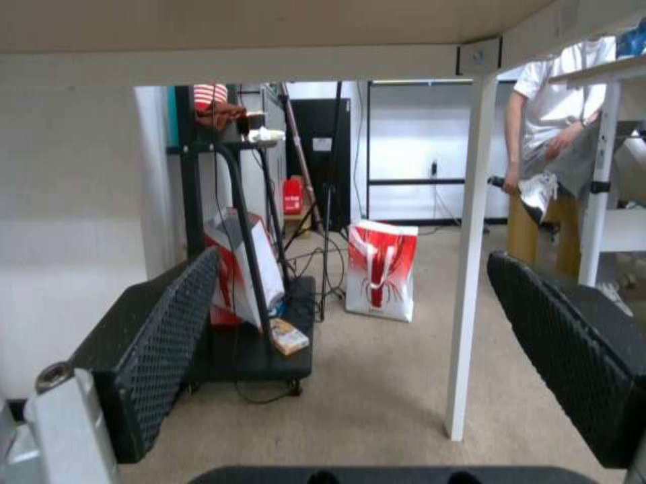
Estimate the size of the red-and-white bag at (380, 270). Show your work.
Real size ≈ 29.1 cm
Endpoints: (346, 268), (413, 272)
Size in pixels = sqrt((413 - 346)^2 + (272 - 268)^2) = 67 px
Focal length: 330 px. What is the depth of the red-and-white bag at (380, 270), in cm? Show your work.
Distance from the camera = focal length * real size / size in pixels = 330 * 29.1 / 67 = 143.3 cm
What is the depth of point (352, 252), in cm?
146.5
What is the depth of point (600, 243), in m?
1.205
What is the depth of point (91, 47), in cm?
60.2
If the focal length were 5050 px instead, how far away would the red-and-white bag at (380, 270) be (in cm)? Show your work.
Distance from the camera = focal length * real size / size in pixels = 5050 * 29.1 / 67 = 2193.4 cm
